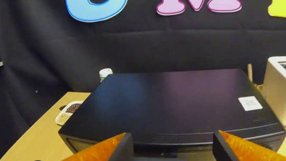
Which is the more distant of the spot at pixel (128, 89) and the black toaster oven at (172, 106)?
=> the spot at pixel (128, 89)
Estimate the distance that separates the spot at pixel (128, 89) and the small white sticker at (250, 103). Report lengths in centimetres.
=> 21.8 cm
For this image, determine the depth of the small white sticker at (250, 103). Report lengths in centimetres.
=> 22.6 cm
